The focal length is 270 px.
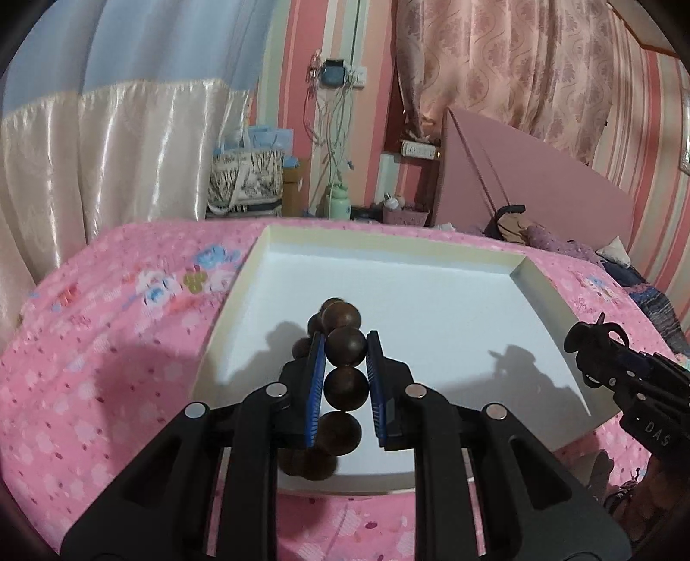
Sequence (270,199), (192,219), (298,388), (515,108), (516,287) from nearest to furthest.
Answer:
1. (298,388)
2. (516,287)
3. (192,219)
4. (270,199)
5. (515,108)

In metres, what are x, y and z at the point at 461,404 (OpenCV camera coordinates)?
(0.081, 0.091, 0.158)

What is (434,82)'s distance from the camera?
0.83 meters

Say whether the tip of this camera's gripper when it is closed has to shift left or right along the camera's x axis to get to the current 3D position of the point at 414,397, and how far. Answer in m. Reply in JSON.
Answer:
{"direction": "right", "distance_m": 0.021}

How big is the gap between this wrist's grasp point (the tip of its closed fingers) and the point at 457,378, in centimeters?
10.6

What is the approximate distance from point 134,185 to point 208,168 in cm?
17.1

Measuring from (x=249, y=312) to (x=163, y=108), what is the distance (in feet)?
1.53

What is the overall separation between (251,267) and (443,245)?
0.674 ft

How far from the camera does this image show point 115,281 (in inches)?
7.94

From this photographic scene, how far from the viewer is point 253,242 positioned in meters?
0.28

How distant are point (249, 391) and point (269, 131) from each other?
991mm

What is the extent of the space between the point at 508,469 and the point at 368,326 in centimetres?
17.6

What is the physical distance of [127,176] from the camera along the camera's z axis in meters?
0.34

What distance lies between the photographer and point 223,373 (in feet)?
0.50

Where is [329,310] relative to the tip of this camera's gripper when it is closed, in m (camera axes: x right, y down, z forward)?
(-0.007, -0.017, 0.000)

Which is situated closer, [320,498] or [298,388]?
[298,388]

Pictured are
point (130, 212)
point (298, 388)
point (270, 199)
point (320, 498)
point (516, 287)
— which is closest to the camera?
point (298, 388)

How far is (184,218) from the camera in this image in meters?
0.50

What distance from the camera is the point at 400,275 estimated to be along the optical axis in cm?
27.8

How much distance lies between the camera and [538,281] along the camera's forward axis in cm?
26.5

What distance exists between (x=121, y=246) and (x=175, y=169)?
259 mm

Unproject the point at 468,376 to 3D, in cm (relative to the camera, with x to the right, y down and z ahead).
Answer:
(9.5, 7.8, 18.0)

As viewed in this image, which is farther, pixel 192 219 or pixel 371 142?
pixel 371 142

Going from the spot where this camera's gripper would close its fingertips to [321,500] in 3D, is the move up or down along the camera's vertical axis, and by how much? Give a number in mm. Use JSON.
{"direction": "down", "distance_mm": 84}

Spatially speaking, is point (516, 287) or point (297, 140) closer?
point (516, 287)

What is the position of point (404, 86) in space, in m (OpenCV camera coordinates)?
(0.233, -0.734, 0.833)

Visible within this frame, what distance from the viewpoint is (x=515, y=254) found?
29.5cm
